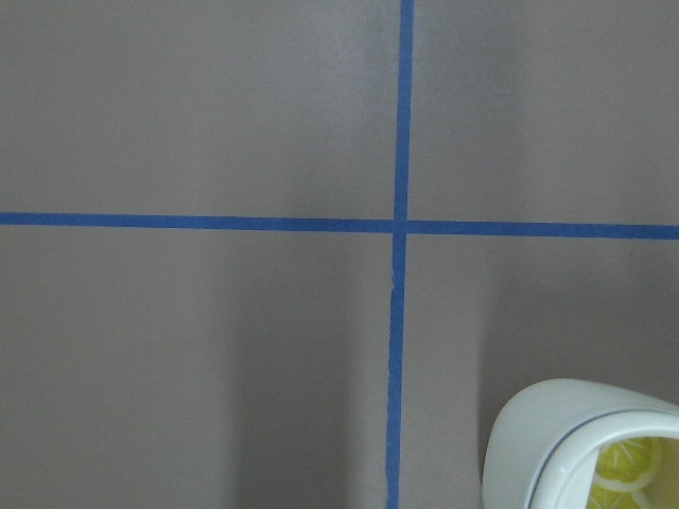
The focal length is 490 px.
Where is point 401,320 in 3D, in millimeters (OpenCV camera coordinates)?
(45, 50, 363)

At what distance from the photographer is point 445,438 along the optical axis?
0.353 metres

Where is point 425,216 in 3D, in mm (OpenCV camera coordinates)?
(64, -27, 367)

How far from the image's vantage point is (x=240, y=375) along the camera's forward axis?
373mm

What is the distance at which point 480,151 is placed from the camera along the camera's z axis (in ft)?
1.202

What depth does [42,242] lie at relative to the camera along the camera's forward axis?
0.398m

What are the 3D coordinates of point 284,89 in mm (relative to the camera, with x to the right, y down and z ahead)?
(-44, -128, 385)

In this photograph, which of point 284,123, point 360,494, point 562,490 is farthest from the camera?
point 284,123

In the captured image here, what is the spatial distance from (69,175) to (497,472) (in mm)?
384

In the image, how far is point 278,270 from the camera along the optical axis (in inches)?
14.78

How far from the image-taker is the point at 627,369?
0.344 meters

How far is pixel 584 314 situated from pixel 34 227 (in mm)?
431

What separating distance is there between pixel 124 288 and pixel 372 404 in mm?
213

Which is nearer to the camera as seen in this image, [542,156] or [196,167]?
[542,156]

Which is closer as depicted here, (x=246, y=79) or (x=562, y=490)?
(x=562, y=490)

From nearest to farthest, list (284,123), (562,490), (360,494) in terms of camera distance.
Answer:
1. (562,490)
2. (360,494)
3. (284,123)

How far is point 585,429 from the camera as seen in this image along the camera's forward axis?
8.73 inches

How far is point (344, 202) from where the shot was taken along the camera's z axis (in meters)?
0.374

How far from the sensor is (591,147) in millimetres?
358

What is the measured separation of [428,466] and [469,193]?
7.91 inches

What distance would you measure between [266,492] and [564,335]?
0.807 feet

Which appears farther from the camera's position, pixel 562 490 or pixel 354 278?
pixel 354 278

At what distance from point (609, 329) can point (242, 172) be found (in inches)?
11.60
